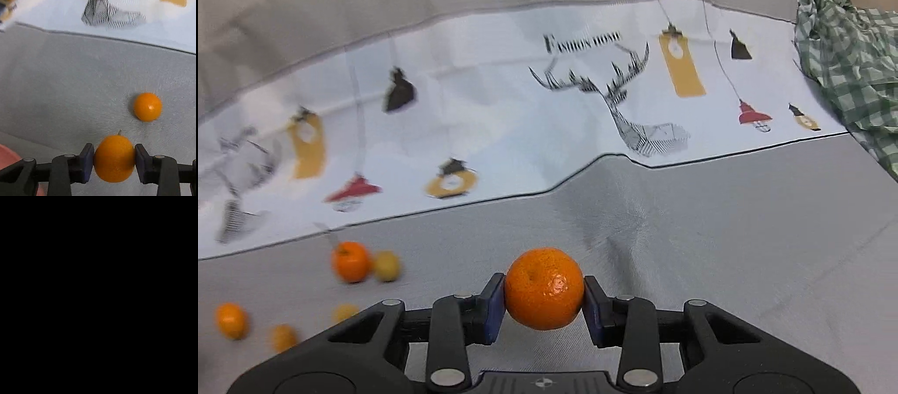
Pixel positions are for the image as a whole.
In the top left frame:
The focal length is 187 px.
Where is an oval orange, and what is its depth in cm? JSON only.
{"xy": [114, 158], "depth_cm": 12.9}
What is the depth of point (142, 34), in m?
0.322
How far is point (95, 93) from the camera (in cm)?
27.6
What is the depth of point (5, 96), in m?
0.266
